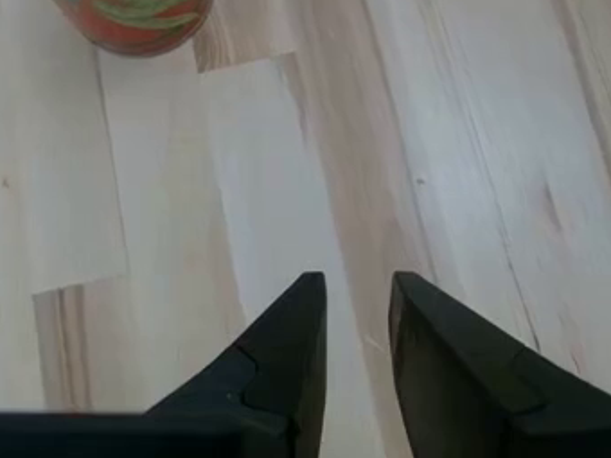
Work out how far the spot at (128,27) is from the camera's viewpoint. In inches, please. 9.0 inches
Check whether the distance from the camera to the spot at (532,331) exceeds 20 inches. no
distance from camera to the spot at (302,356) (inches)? 2.9 inches
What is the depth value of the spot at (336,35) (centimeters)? 25.0 centimeters
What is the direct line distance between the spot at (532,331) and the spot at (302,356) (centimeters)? 17.8 centimeters
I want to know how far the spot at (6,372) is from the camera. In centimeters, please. 24.1 centimeters
